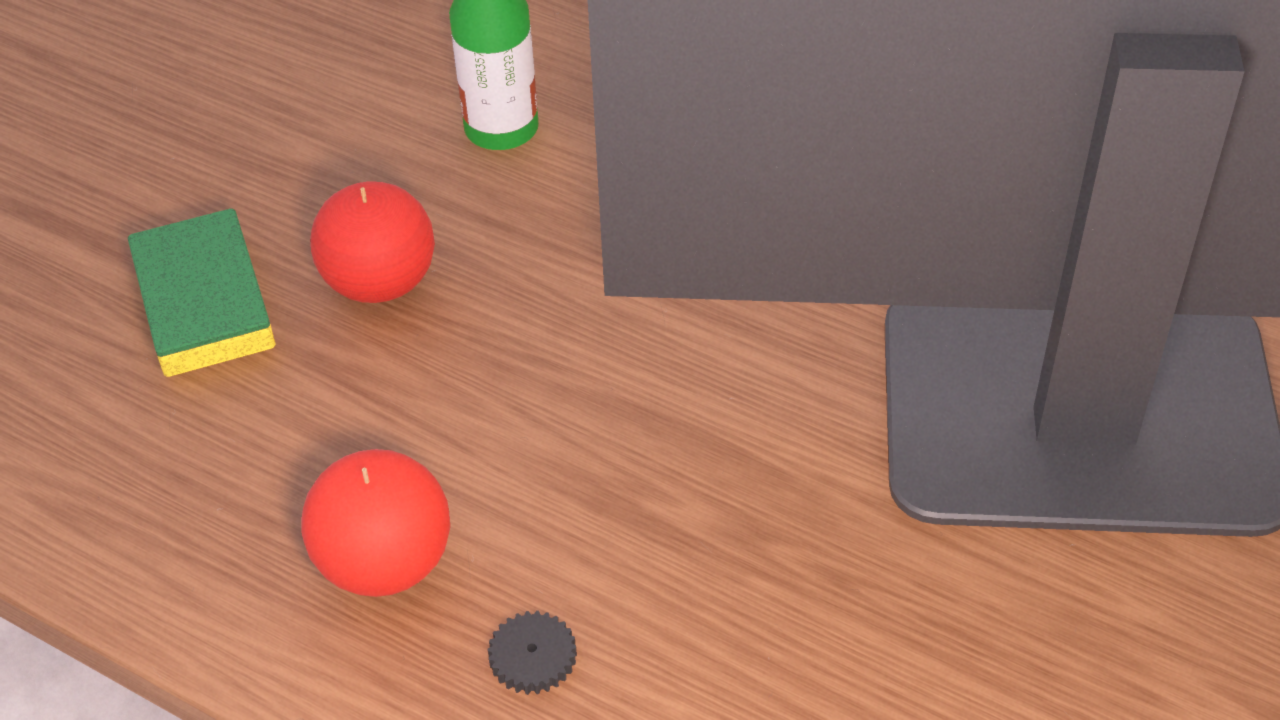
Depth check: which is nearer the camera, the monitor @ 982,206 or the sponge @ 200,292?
the monitor
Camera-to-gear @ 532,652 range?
950 mm
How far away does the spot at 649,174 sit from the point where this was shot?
931 mm
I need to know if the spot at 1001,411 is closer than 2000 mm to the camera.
yes
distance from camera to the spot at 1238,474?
1011 mm
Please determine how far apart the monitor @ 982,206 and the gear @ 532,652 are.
325 mm
